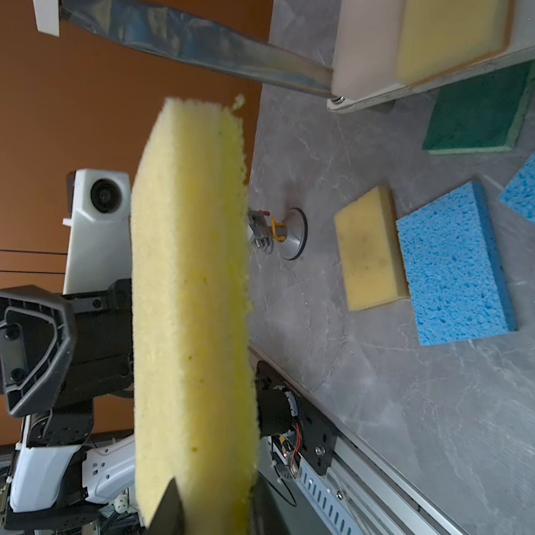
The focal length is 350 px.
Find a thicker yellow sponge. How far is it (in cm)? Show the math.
Location: (457, 21)
Edge pixels: (399, 36), (509, 36)
Apparent size = 509 - 399 = 110 px
True size ~ 7.4 cm
Depth = focal length * true size / apparent size = 350 * 7.4 / 110 = 23.5 cm
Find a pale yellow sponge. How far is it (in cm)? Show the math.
Location: (366, 220)
Edge pixels: (360, 198), (379, 305)
Apparent size = sqrt((379 - 360)**2 + (305 - 198)**2) = 109 px
True size ~ 11.4 cm
Depth = focal length * true size / apparent size = 350 * 11.4 / 109 = 36.6 cm
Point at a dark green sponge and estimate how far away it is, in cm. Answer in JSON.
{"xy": [478, 113], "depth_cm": 28.5}
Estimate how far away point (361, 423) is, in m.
0.418
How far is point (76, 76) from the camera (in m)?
0.596
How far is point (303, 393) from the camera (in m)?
0.520
